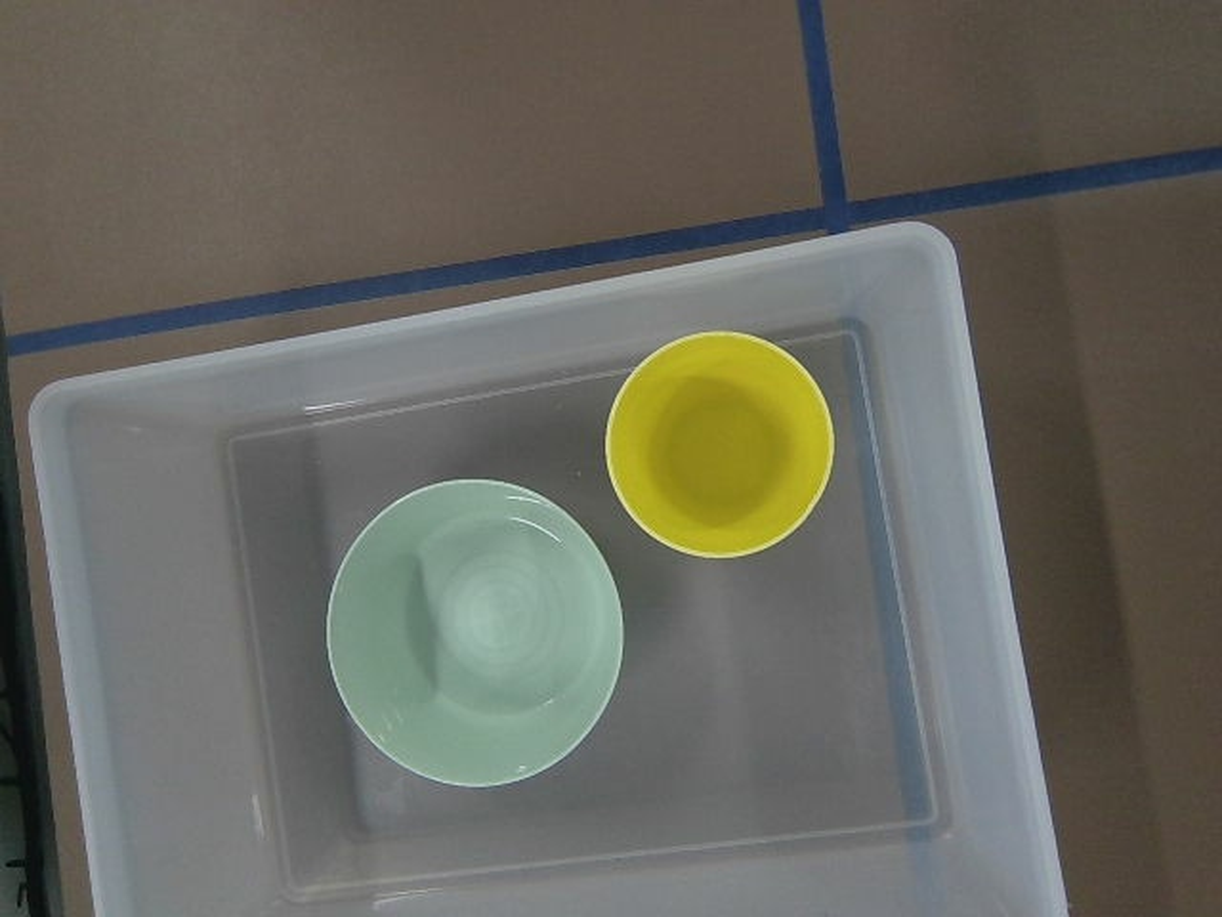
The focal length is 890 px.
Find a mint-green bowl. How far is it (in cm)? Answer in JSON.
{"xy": [478, 631], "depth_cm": 40.1}
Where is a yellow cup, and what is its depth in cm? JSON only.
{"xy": [720, 442], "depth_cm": 38.6}
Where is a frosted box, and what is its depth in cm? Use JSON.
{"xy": [1003, 631], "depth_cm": 27.6}
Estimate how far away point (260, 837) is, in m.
0.409
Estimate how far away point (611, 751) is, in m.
0.395
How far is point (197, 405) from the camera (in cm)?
36.6
